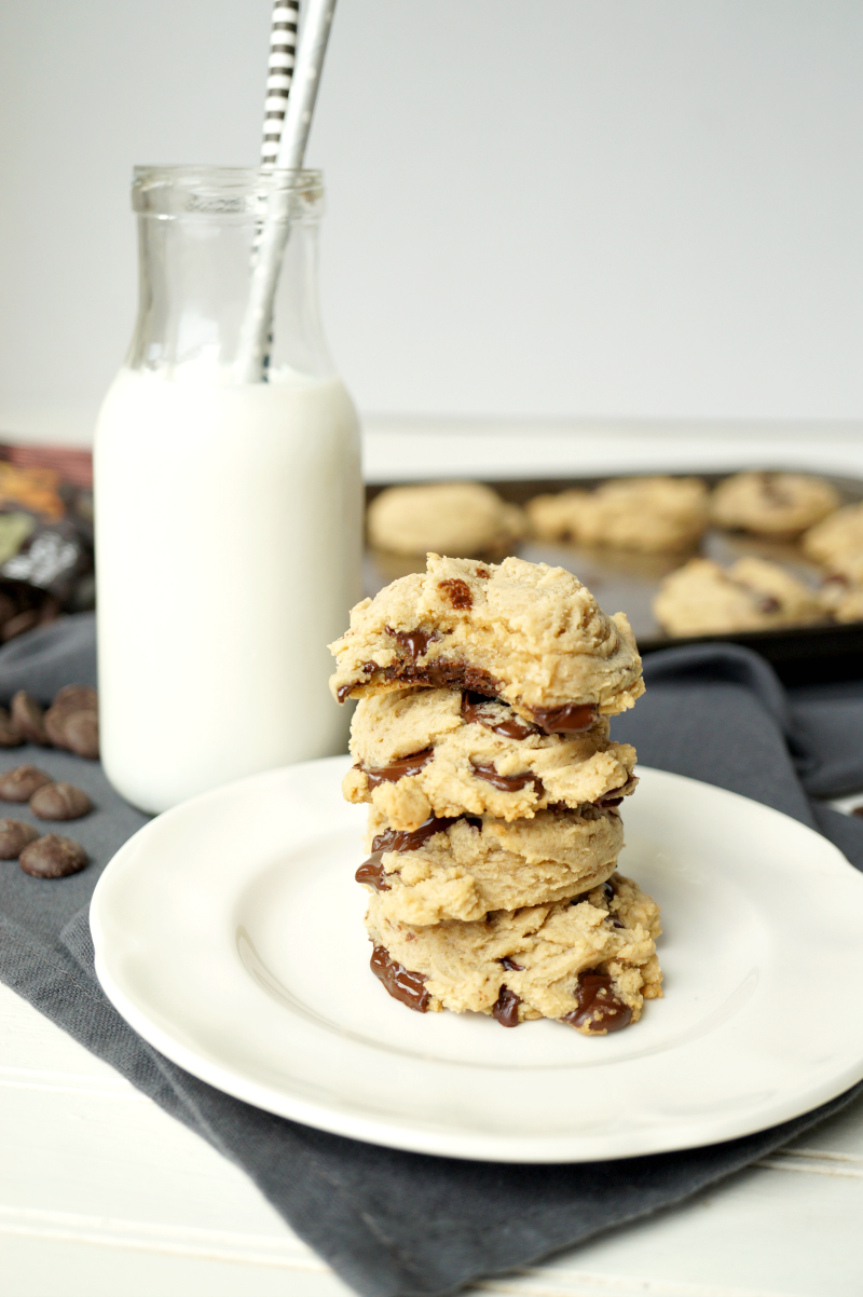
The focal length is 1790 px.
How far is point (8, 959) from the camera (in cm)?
37.0
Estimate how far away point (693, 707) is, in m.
0.484
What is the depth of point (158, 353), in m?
0.421
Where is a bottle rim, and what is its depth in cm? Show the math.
Pixel: (224, 191)
Edge pixels: (133, 190), (323, 191)
Apparent size = √((323 − 133)² + (191 − 190)²) = 190 px
Real size ≈ 4.3 cm
Depth = focal length × real size ÷ apparent size = 1790 × 4.3 ÷ 190 = 40.5 cm
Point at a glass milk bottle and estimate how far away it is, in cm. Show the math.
Pixel: (219, 500)
Edge pixels: (214, 784), (230, 173)
Apparent size = √((230 − 214)² + (784 − 173)²) = 611 px
Real size ≈ 14.3 cm
Depth = focal length × real size ÷ apparent size = 1790 × 14.3 ÷ 611 = 41.9 cm
